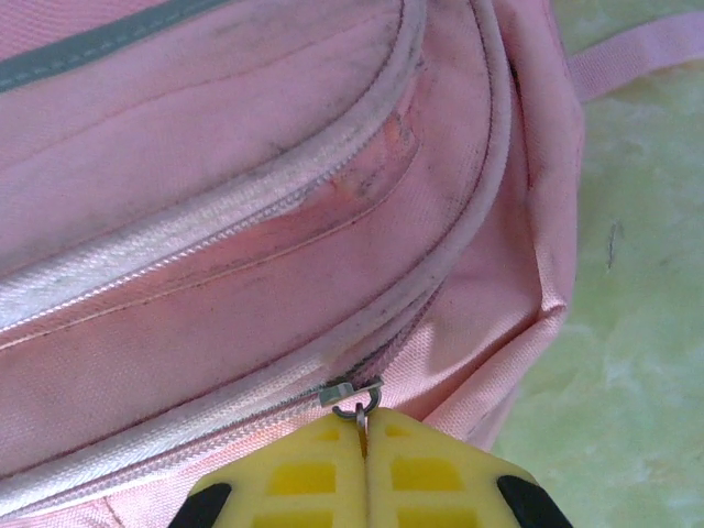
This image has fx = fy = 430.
The depth of point 640,282 is 190 mm.
The distance between the lens and point 667,299 is 187 mm.
Point 579,337 lies at a distance from point 653,173 of about 86 mm.
Point 586,182 is at a depth of 202 mm.
